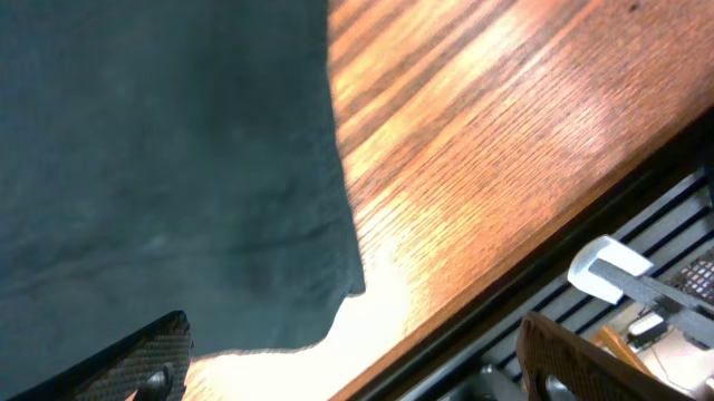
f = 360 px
Per the wrist feed, pointing the jaws at the black fabric located at (174, 207) needs a move up.
Compared with the fingertips, the black fabric located at (174, 207) sits off to the side by 61 millimetres to the left.
The black fabric located at (174, 207) appears at a camera distance of 122 millimetres.
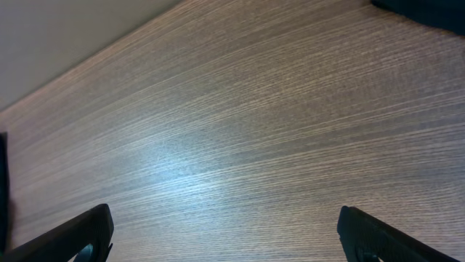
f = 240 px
Per the wrist feed, pointing the jaws at the black fabric located at (439, 14) needs a move up.
Compared with the fingertips, the black fabric located at (439, 14) sits off to the side by 175 millimetres to the right.
The black fabric located at (439, 14) appears at a camera distance of 196 millimetres.
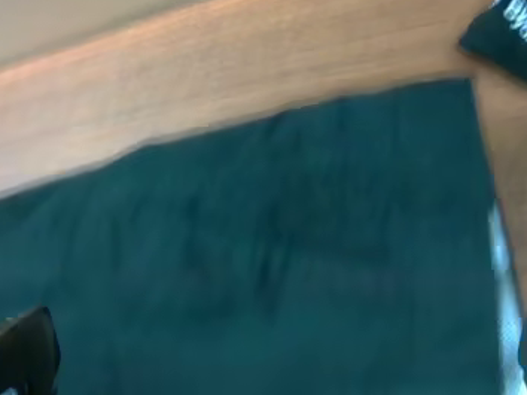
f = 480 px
Compared with the fingertips, the black fabric located at (255, 266) sits off to the side by 26 millimetres to the left.
The black fabric located at (255, 266) appears at a camera distance of 276 millimetres.
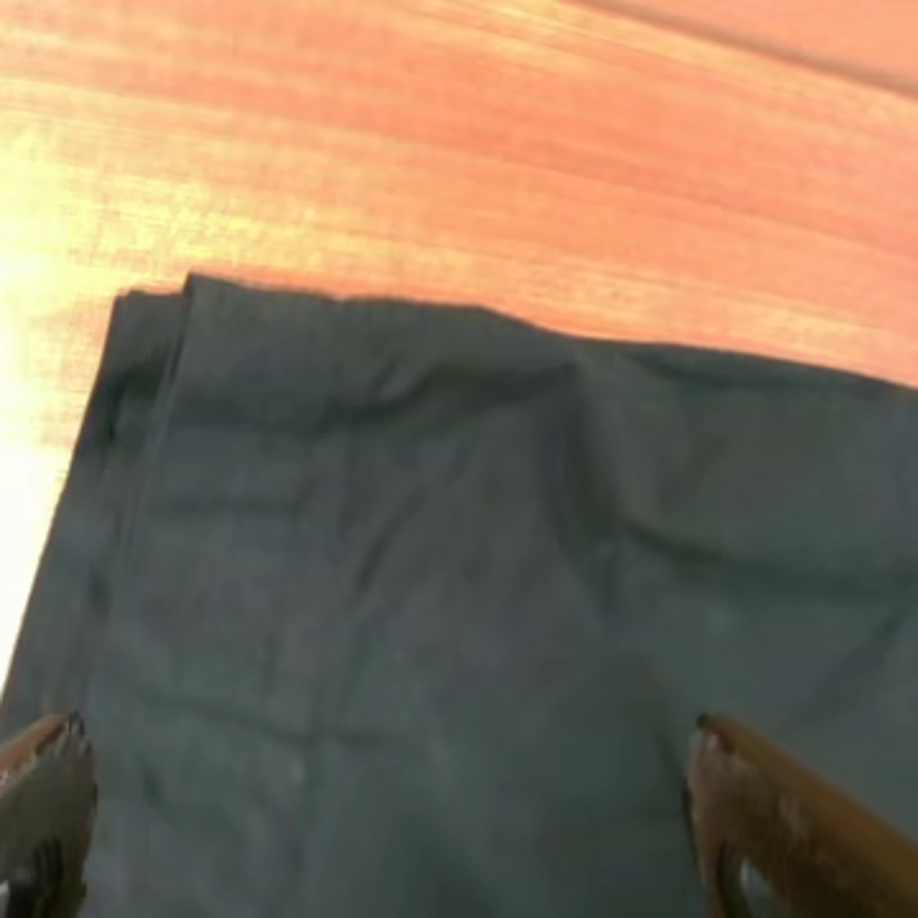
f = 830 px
Compared with the fingertips, the black fabric located at (455, 539) sits off to the side by 20 millimetres to the right.
The black fabric located at (455, 539) appears at a camera distance of 286 millimetres.
